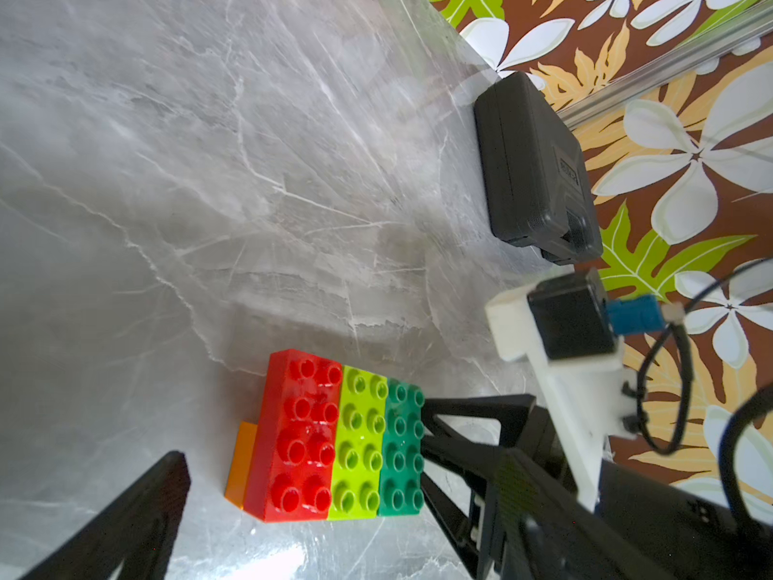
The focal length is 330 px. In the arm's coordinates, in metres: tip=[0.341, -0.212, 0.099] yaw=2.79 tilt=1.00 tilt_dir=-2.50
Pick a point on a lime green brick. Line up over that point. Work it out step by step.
Lime green brick: pixel (365, 387)
Spot straight below the gripper: (228, 443)
Gap right in the image: about 0.054 m
Gap up in the image: about 0.024 m
Image right, in the arm's axes = (cos(yaw), sin(yaw)) = (cos(2.79), sin(2.79)) = (-0.939, 0.344)
Image up, in the arm's axes = (-sin(yaw), cos(yaw)) = (-0.344, -0.939)
Move = gap right * image right + gap up * image up = 0.054 * (-0.939, 0.344) + 0.024 * (-0.344, -0.939) = (-0.059, -0.004) m
New position = tip + move = (0.341, -0.212) + (-0.059, -0.004) = (0.282, -0.216) m
Distance to move = sqrt((-0.059)^2 + (-0.004)^2) = 0.059 m
Lined up before moving (within 0.02 m)? 0.059 >= 0.02, so no
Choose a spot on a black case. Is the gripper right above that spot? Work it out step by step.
Black case: pixel (538, 194)
Spot straight below the gripper: (228, 443)
Gap right in the image: about 0.299 m
Gap up in the image: about 0.218 m
Image right, in the arm's axes = (cos(yaw), sin(yaw)) = (cos(2.79), sin(2.79)) = (-0.939, 0.344)
Image up, in the arm's axes = (-sin(yaw), cos(yaw)) = (-0.344, -0.939)
Move = gap right * image right + gap up * image up = 0.299 * (-0.939, 0.344) + 0.218 * (-0.344, -0.939) = (-0.356, -0.102) m
New position = tip + move = (0.341, -0.212) + (-0.356, -0.102) = (-0.015, -0.314) m
Distance to move = sqrt((-0.356)^2 + (-0.102)^2) = 0.370 m
Lined up (within 0.02 m)? 0.370 >= 0.02, so no
